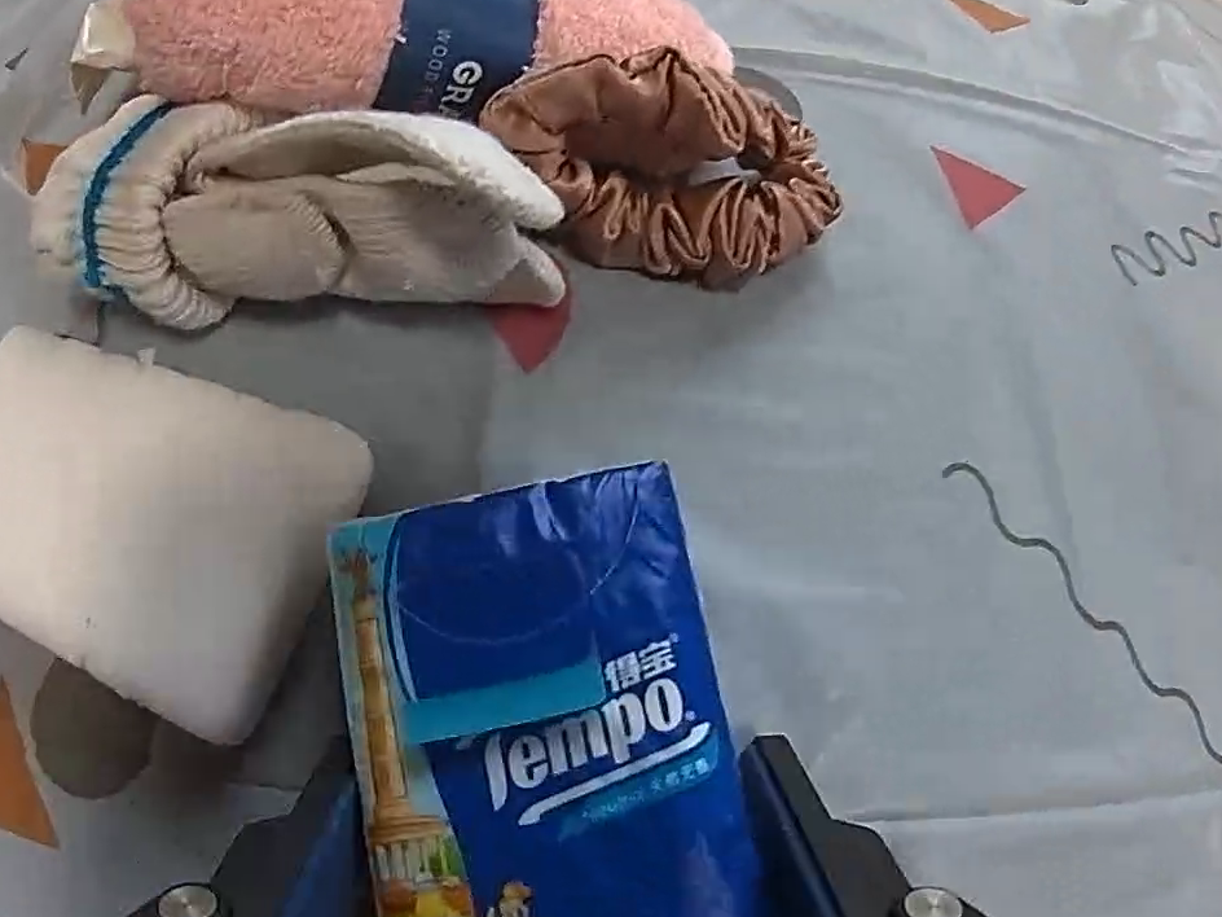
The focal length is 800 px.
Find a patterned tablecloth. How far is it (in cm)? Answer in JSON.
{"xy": [1029, 360], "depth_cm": 15.0}
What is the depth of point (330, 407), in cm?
15.2
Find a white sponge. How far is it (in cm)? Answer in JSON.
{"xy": [130, 529], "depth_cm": 12.6}
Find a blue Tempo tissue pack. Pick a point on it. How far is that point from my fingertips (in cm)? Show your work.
Where the fingertips would meet: at (563, 757), depth ≈ 12.9 cm
Blue Tempo tissue pack: at (544, 710), depth ≈ 10.1 cm
Forward = object depth − fingertip depth = 10.1 − 12.9 = -2.8 cm
Right of the fingertips ≈ -0.3 cm
Down from the fingertips ≈ -1.5 cm
Straight-line distance = √(forward² + right² + down²) = √((-2.8)² + (-0.3)² + (-1.5)²) = 3.2 cm
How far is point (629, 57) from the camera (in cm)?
12.6
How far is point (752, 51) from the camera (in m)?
0.18
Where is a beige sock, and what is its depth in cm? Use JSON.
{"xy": [304, 211], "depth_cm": 12.4}
